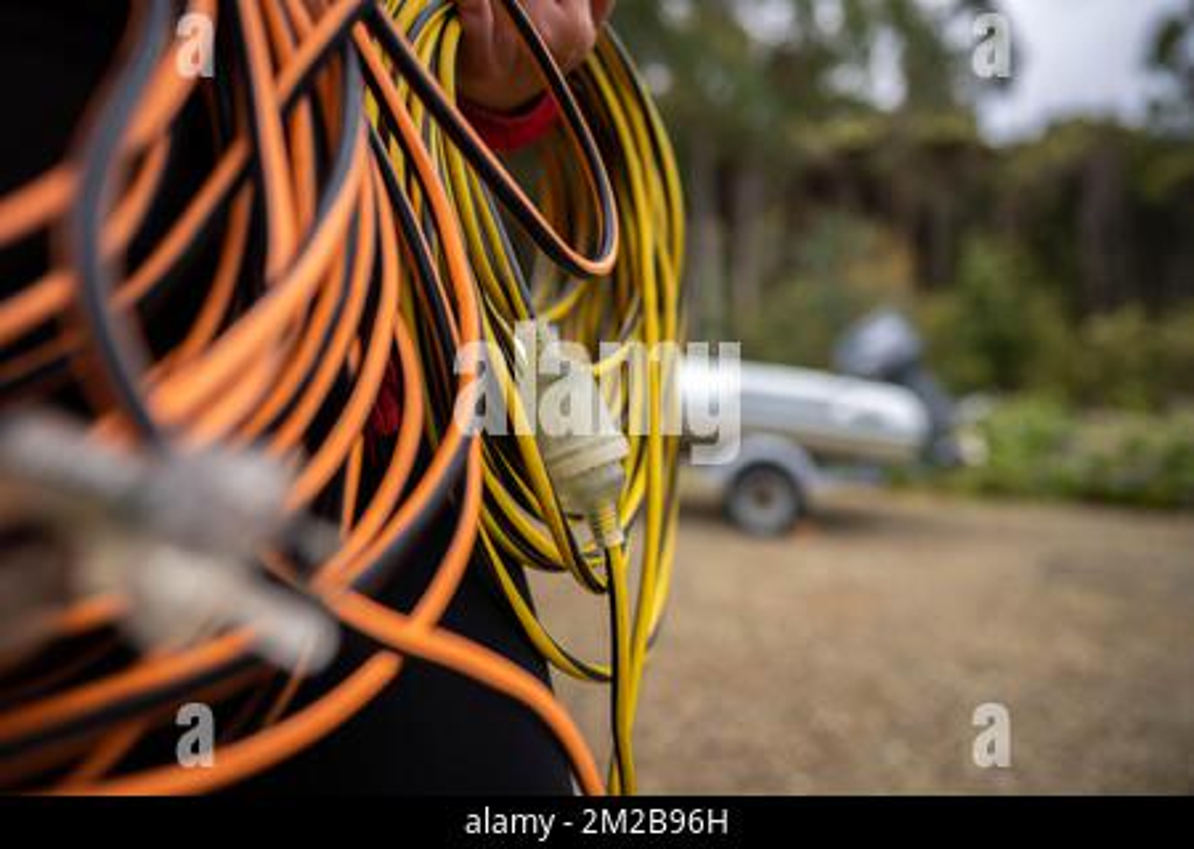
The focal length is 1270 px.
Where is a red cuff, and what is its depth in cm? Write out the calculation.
Position in the image: (513, 126)
Edge pixels: (473, 128), (558, 118)
Apparent size = sqrt((558 - 473)^2 + (128 - 118)^2) = 86 px
Physical size ≈ 5.5 cm
Depth = focal length * physical size / apparent size = 1270 * 5.5 / 86 = 81.2 cm
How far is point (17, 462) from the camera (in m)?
0.67
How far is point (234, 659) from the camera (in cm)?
69.5
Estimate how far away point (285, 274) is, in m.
0.70
